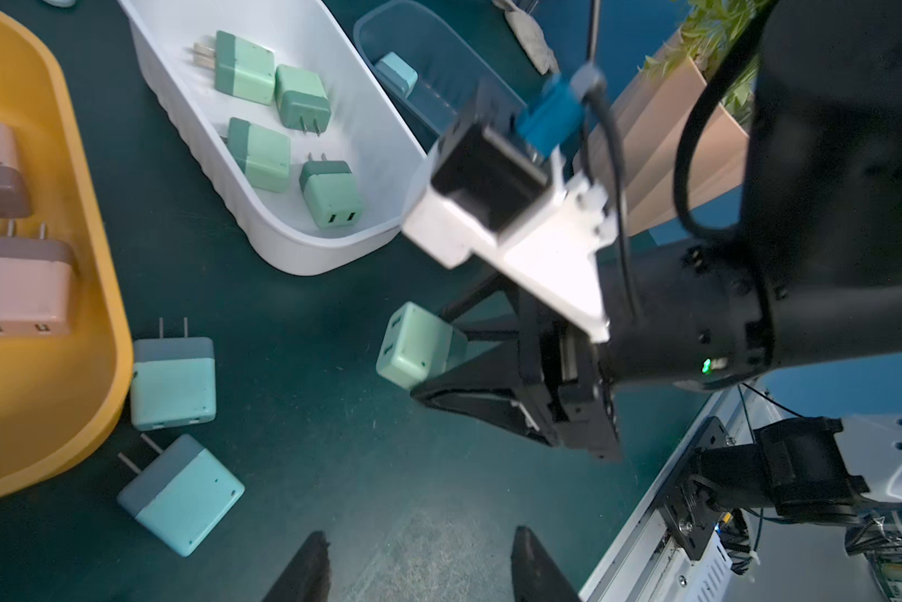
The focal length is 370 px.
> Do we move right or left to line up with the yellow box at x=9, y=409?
left
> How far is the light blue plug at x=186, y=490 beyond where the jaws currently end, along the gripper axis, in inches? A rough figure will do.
3 in
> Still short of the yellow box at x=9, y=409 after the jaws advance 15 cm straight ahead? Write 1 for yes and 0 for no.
0
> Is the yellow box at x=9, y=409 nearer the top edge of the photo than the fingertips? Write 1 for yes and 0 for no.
1
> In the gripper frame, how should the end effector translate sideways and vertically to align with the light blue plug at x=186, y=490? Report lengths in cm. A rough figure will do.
left by 12 cm, then down by 7 cm
